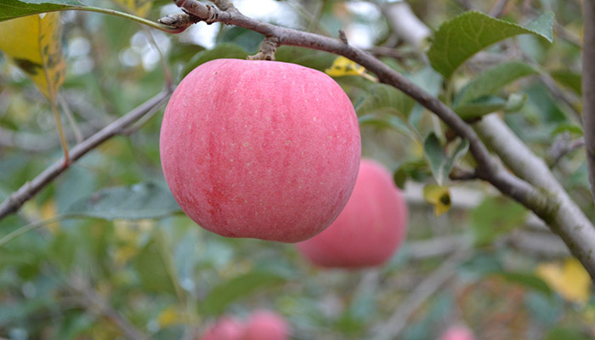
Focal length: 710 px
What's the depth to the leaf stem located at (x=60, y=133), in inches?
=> 13.6 inches
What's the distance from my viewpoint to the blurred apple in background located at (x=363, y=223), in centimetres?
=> 49.1 centimetres
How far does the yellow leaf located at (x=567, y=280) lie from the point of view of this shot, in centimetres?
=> 66.2 centimetres
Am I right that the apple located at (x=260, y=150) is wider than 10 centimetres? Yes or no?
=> no
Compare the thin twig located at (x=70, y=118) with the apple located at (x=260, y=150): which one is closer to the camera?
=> the apple
